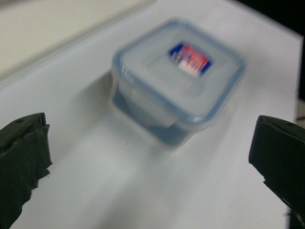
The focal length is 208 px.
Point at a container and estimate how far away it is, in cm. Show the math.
Location: (177, 78)
Edge pixels: (128, 44), (219, 112)
Apparent size = √((219 - 128)² + (112 - 44)²) = 114 px
True size ≈ 9.0 cm
Depth = focal length × true size / apparent size = 208 × 9.0 / 114 = 16.4 cm
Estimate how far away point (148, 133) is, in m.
0.19
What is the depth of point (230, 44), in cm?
32.3
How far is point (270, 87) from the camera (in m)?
0.28
